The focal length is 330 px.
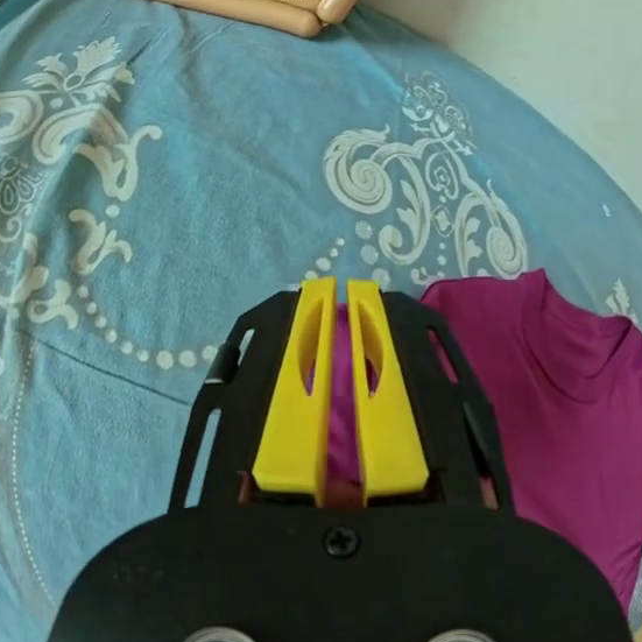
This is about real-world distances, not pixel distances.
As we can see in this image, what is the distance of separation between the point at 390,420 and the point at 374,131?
37.1cm

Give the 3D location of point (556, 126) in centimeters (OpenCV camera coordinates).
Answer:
(51.2, -41.7, 51.6)

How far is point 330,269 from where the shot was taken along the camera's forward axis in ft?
0.956

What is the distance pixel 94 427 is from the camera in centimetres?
20.4

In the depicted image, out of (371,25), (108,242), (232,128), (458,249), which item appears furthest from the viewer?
(371,25)

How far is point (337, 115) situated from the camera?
0.334 meters

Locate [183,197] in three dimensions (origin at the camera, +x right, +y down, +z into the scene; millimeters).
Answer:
(-123, -106, 262)

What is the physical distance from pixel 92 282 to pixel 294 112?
0.880 ft

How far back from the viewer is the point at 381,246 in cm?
31.3

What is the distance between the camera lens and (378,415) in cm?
7.6

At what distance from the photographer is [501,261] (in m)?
0.364

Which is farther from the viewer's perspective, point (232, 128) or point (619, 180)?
point (619, 180)

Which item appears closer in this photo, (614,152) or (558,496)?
(558,496)

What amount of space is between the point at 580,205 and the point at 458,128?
30.2 cm

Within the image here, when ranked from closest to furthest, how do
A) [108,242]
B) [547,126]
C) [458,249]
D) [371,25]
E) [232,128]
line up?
[108,242] < [232,128] < [458,249] < [371,25] < [547,126]

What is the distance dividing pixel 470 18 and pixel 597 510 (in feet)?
2.762

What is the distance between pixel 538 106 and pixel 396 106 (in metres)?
0.414

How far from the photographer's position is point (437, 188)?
356 mm

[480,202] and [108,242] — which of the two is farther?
[480,202]

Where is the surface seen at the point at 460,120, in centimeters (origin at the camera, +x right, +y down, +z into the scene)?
(20.7, -29.7, 40.2)

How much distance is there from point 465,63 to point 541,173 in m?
0.259

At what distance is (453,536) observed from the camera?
0.049 m

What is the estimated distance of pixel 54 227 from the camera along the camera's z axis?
0.215m
